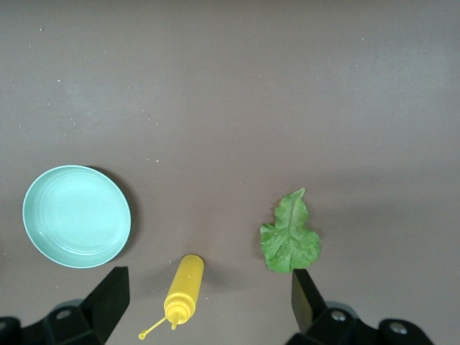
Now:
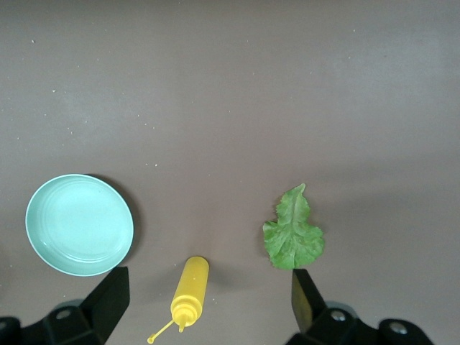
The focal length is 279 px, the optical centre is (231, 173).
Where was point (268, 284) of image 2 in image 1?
[262, 287]
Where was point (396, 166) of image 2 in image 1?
[396, 176]
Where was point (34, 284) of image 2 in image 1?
[27, 274]
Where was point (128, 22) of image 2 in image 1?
[138, 16]
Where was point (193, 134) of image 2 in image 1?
[196, 132]
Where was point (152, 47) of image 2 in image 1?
[160, 43]
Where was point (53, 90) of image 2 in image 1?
[58, 80]
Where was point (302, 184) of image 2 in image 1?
[302, 189]
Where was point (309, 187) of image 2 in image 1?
[308, 192]
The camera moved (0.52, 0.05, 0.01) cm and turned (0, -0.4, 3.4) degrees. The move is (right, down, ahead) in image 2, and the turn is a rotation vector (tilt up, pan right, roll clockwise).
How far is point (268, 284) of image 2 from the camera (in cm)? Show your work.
In image 1: (262, 287)
Lens distortion: small
With the camera's turn undone = (262, 287) rotated by (0, 0.4, -3.4) degrees = (271, 285)
Disparity in x = 271 - 268 = 3 px, too small to triangulate
Depth: about 56.2 cm
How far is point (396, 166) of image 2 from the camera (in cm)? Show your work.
In image 1: (396, 176)
Lens distortion: small
With the camera's turn undone = (396, 176) rotated by (0, 0.4, -3.4) degrees = (399, 166)
Disparity in x = 399 - 396 = 3 px, too small to triangulate
Depth: about 52.3 cm
